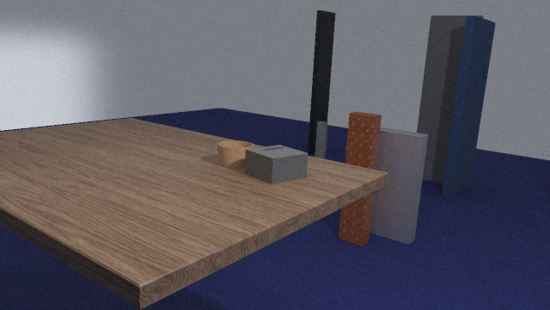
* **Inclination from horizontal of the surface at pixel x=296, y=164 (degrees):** 90
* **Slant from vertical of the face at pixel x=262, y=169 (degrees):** 0
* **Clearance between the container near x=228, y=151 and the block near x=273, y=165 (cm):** 3.2
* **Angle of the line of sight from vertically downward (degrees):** 77
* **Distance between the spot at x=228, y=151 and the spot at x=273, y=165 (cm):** 13.6
